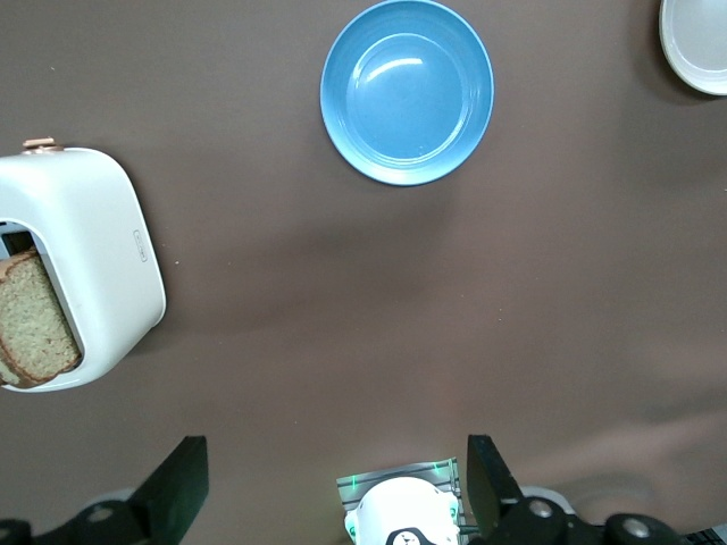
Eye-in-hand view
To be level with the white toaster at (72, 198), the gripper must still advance 9.7in.
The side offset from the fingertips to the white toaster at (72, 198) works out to 10.3in to the left.
